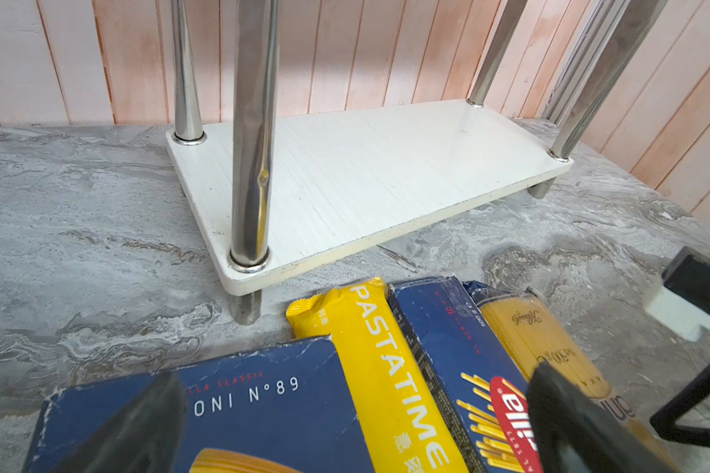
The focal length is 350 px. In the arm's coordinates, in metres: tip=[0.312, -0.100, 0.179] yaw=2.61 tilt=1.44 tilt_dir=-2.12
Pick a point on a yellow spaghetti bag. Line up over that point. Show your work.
Yellow spaghetti bag: at (412, 447)
Where the gripper would land: below the picture
Offset right in the picture ≈ 0.062 m
Offset up in the picture ≈ 0.042 m
Picture right, in the arm's axes = (cos(yaw), sin(yaw)) = (cos(2.61), sin(2.61)) = (-0.862, 0.507)
Picture up, in the arm's axes = (-sin(yaw), cos(yaw)) = (-0.507, -0.862)
Move = offset right × picture right + offset up × picture up = 0.062 × (-0.862, 0.507) + 0.042 × (-0.507, -0.862) = (-0.075, -0.005) m
New position = tip + move = (0.312, -0.100) + (-0.075, -0.005) = (0.237, -0.105) m
Distance to move = √((-0.075)² + (-0.005)²) = 0.075 m
Lined up already (within 0.02 m)? 0.075 ≥ 0.02, so no
